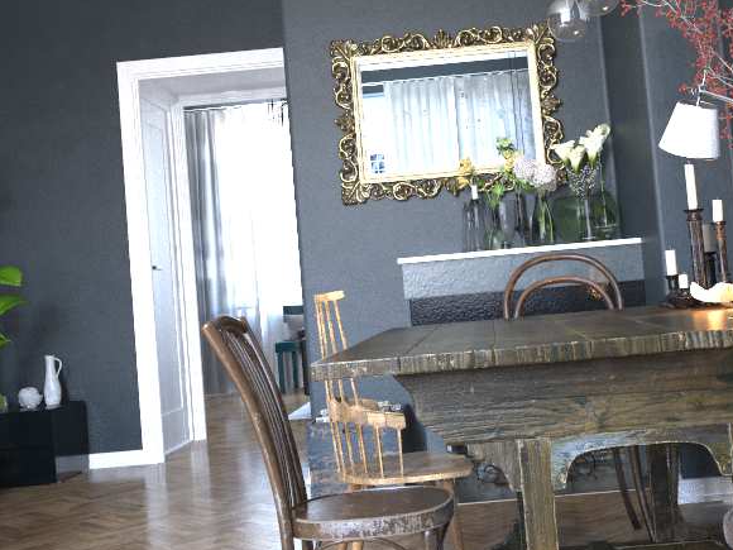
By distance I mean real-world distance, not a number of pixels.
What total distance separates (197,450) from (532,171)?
3.07 metres

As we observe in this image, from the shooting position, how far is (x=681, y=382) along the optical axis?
2.03 meters

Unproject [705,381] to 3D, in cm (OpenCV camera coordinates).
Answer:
(62, 20, 203)

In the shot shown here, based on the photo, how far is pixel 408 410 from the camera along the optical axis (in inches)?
204

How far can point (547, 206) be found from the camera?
190 inches

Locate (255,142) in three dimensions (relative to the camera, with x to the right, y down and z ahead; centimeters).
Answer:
(-107, -130, 1103)

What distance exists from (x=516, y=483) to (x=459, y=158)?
3094 millimetres

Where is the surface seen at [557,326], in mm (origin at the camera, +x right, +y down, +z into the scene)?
(436, 118, 2536)

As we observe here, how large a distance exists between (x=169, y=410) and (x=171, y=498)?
1818mm

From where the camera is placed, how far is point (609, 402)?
2.05 meters

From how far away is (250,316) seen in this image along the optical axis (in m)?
11.1

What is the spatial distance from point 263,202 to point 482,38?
609 centimetres

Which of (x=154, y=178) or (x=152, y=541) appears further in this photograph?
(x=154, y=178)

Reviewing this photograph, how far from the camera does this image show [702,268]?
315 cm

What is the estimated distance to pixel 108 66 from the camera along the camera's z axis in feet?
21.4

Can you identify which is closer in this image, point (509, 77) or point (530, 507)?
point (530, 507)

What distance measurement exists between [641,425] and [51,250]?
5.08m

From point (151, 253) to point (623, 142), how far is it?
9.73 feet

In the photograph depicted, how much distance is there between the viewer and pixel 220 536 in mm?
4216

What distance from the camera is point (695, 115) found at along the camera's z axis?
6.57ft

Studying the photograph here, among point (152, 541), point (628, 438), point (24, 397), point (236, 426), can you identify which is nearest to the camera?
point (628, 438)

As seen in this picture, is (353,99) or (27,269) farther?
(27,269)

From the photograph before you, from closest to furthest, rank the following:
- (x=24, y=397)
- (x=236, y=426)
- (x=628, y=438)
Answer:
(x=628, y=438)
(x=24, y=397)
(x=236, y=426)
